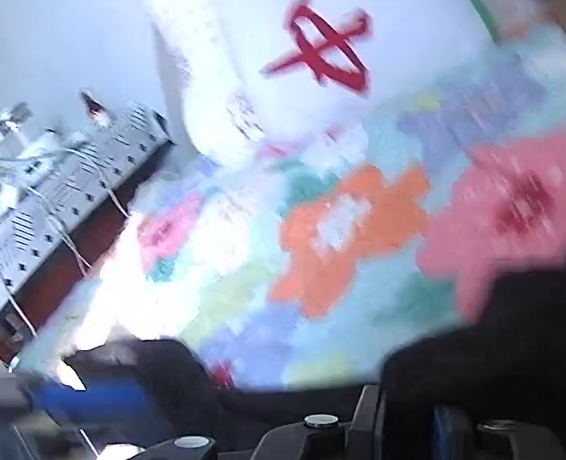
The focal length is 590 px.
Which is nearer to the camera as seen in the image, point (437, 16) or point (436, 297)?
point (436, 297)

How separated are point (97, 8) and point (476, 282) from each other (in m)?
1.336

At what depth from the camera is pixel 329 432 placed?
95 mm

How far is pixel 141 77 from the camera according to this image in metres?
1.426

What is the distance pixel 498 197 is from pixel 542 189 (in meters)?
0.035

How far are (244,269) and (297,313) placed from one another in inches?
5.94

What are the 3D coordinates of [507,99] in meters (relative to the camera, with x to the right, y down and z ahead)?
(0.177, -0.108, 0.445)

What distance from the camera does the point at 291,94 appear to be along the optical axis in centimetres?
68.1

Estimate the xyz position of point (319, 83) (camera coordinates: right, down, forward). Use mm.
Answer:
(36, -162, 642)

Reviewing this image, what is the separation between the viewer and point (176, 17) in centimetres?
88.5

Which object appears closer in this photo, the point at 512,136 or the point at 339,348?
the point at 339,348

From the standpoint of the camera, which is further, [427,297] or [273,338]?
[273,338]

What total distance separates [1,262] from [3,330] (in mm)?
155

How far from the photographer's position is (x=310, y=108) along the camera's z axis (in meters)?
0.670

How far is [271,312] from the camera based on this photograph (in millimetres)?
462

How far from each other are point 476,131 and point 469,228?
118 millimetres

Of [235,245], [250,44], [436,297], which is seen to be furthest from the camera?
[250,44]

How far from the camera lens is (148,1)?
3.028 ft

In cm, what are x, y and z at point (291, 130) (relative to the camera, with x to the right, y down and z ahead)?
(0.8, -12.0, 71.0)

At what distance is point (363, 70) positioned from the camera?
599 mm

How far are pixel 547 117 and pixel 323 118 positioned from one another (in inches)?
12.16

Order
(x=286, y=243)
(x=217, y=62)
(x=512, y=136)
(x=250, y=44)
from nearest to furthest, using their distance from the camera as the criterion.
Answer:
(x=512, y=136)
(x=286, y=243)
(x=250, y=44)
(x=217, y=62)

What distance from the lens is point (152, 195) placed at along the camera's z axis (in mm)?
1079
